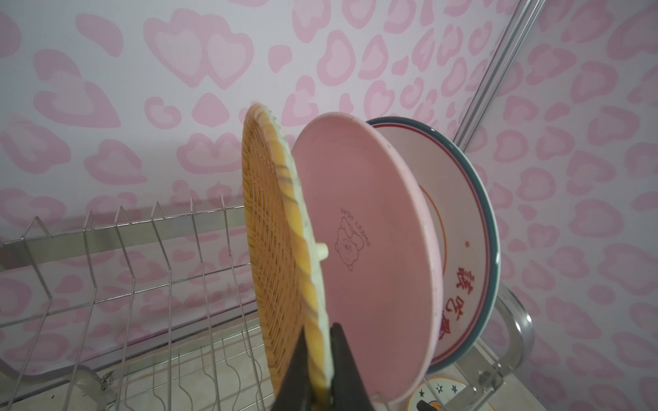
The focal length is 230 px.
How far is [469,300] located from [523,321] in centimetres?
6.3

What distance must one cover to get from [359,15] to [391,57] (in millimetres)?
93

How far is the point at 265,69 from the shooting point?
0.330 metres

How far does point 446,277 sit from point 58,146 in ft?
1.402

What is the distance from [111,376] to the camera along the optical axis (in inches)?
14.99

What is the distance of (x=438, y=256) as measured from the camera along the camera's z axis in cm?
10.7

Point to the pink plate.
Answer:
(367, 256)

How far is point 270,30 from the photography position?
310 millimetres

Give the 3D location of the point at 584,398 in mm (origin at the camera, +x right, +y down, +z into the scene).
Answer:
(568, 386, 492)

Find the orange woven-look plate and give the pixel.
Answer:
(271, 249)

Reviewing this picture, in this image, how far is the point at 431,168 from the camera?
0.535ft

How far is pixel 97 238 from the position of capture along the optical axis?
0.712 ft

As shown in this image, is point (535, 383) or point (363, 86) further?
point (535, 383)

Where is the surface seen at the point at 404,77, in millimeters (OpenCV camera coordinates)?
(165, -232, 445)

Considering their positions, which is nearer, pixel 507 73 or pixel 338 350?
pixel 338 350

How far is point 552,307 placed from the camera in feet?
1.698

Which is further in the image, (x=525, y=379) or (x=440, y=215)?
(x=525, y=379)

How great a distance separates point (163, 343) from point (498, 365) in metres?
0.570

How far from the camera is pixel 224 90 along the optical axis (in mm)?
322
